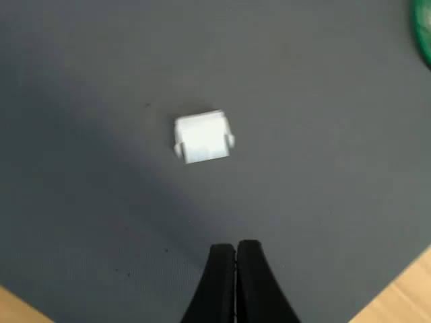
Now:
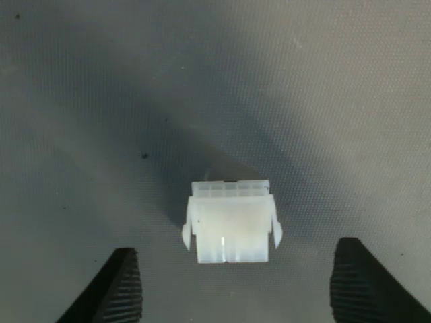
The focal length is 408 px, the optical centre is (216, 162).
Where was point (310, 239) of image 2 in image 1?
[251, 149]
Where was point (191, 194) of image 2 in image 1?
[179, 130]
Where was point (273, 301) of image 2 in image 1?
[239, 196]
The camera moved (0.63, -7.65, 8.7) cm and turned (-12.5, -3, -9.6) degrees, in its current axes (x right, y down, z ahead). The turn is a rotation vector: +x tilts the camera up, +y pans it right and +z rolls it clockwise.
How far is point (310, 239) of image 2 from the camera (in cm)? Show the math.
Match in image 1: (251, 149)
Lens distortion: small
Without the rotation = (251, 149) rotated by (12.5, 3, 9.6) degrees = (283, 66)
Disparity in y = 66 − 239 = -173 px
Pixels from centre = 66 − 162 = -96 px
Depth = (focal length × move down − pixels from centre × move ahead) / disparity = (408 × (-7.65) − (-96) × 8.7) / (-173) = (-3121.2 − (-835.2)) / (-173) = -2286 / (-173) = 13.2 cm
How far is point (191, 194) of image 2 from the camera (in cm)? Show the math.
Match in image 1: (179, 130)
Lens distortion: small
Without the rotation = (179, 130) rotated by (12.5, 3, 9.6) degrees = (213, 34)
Disparity in y = 34 − 194 = -160 px
Pixels from centre = 34 − 162 = -128 px
Depth = (focal length × move down − pixels from centre × move ahead) / disparity = (408 × (-7.65) − (-128) × 8.7) / (-160) = (-3121.2 − (-1113.6)) / (-160) = -2007.6 / (-160) = 12.5 cm
